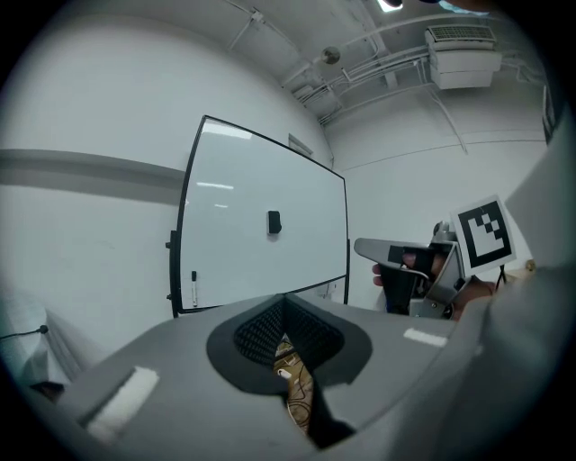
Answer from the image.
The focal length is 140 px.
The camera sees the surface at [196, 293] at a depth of 45cm.
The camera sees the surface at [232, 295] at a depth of 54cm.
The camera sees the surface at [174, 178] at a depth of 63cm.
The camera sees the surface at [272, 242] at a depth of 68cm.
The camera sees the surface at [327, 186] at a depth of 102cm.
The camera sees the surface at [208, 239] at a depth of 50cm.
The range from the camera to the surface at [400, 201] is 138cm.
